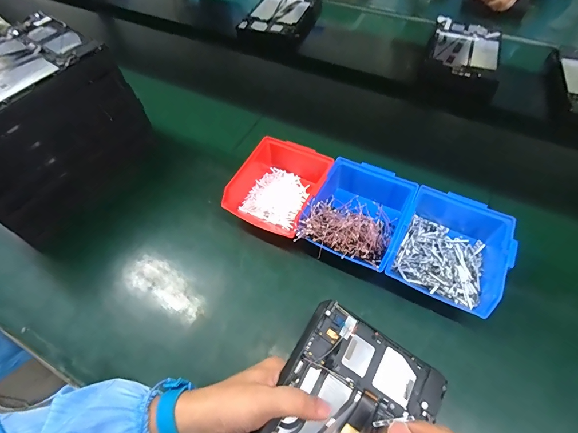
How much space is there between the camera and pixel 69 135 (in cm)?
42.4

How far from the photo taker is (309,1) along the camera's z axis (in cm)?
86.2

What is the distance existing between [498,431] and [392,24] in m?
1.111

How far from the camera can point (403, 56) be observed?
1097 millimetres

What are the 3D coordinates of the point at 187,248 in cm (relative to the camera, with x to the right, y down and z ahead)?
(-14.7, 4.6, 46.6)

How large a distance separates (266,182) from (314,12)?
1.980 feet

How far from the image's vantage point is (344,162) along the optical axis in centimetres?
46.0

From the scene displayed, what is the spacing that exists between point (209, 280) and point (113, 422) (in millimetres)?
190

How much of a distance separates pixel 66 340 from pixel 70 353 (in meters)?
0.019

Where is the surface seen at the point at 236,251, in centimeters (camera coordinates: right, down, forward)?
(-7.7, 5.0, 46.4)

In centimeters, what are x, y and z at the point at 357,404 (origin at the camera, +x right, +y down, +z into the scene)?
(6.6, 17.9, 30.3)

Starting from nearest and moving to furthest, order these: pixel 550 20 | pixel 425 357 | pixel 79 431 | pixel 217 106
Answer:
pixel 79 431, pixel 425 357, pixel 217 106, pixel 550 20

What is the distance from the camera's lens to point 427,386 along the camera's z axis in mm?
326

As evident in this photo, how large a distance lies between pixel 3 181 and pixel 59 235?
10.4 centimetres

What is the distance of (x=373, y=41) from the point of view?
1073 mm

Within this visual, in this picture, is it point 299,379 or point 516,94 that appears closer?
point 299,379

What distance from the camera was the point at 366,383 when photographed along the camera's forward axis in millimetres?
314

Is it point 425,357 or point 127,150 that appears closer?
point 425,357

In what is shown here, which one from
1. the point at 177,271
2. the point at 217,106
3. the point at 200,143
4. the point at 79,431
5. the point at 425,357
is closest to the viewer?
the point at 79,431

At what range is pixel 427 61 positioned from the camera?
70.8 centimetres

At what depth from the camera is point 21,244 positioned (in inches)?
19.79

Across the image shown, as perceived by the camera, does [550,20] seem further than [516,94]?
Yes

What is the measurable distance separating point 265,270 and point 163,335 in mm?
152
